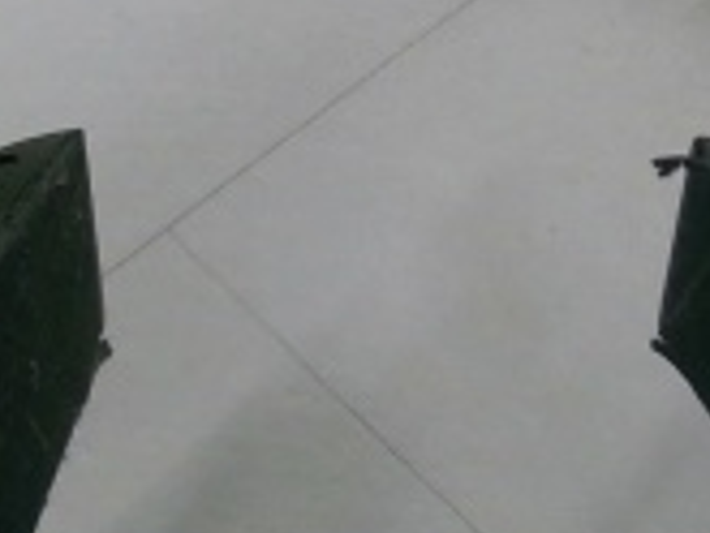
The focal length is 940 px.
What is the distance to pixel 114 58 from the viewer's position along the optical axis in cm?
17.3

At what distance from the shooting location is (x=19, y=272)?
89mm

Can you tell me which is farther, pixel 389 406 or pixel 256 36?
pixel 256 36

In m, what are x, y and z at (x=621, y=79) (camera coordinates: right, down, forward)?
(0.048, -0.034, 0.172)

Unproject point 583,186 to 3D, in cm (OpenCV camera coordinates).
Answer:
(3.9, -1.3, 16.1)

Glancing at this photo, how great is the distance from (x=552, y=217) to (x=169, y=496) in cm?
7.7

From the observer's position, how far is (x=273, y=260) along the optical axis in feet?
0.50

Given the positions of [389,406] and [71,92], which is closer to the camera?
[389,406]

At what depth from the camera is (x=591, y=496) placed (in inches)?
5.32

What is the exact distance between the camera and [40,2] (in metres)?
0.18

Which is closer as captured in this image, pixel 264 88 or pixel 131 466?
pixel 131 466

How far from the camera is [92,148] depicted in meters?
0.16

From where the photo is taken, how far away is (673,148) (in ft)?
0.54

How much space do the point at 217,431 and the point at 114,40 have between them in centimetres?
8.0

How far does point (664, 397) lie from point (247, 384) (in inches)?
2.49

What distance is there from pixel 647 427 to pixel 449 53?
77mm

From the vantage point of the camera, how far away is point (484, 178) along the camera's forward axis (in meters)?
0.16

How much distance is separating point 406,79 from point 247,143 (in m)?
0.03

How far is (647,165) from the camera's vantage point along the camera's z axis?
0.16 m

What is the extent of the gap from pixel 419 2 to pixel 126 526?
0.362 ft

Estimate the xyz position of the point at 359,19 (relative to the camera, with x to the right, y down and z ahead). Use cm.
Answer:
(0.1, -4.7, 17.9)
